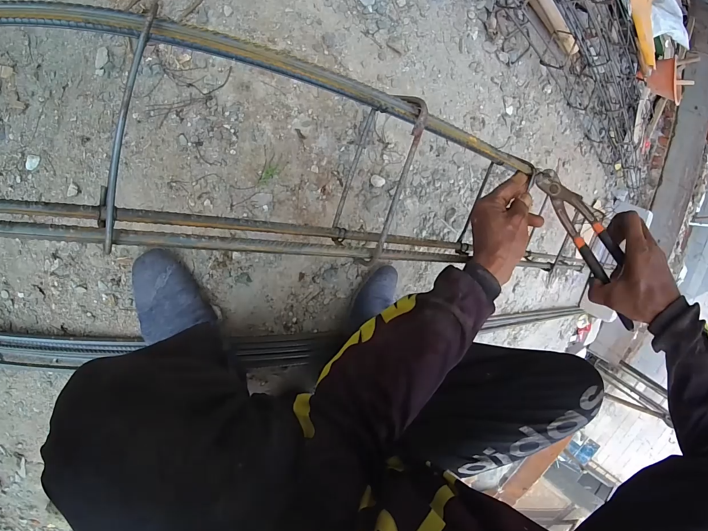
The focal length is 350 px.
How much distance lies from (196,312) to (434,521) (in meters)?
0.373

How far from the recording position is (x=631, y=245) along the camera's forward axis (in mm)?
285

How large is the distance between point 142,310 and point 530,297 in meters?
1.179

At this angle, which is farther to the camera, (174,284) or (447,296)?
(174,284)

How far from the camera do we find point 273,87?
43.2 centimetres

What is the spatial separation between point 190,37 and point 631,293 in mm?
434

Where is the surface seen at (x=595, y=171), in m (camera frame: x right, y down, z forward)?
(0.939, -0.368, 1.103)

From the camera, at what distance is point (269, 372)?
601 mm

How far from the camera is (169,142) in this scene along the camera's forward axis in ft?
1.249

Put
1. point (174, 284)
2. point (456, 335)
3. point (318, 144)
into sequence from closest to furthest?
point (456, 335)
point (174, 284)
point (318, 144)

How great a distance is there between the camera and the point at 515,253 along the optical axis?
34.4cm

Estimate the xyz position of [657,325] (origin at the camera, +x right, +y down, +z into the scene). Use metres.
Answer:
(0.311, 0.068, 0.259)

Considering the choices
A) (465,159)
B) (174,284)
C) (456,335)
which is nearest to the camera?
(456,335)

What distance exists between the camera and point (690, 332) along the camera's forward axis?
221 millimetres

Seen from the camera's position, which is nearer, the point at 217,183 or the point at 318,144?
the point at 217,183

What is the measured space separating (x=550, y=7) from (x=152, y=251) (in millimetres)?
890

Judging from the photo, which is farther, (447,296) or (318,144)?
(318,144)

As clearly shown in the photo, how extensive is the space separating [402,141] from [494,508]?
560 mm

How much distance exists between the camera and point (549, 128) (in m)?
0.830

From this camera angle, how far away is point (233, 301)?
1.661 ft

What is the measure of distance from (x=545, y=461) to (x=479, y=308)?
8.780 ft

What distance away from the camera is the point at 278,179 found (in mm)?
486

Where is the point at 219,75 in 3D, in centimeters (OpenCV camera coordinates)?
(-18.1, -24.0, 38.1)
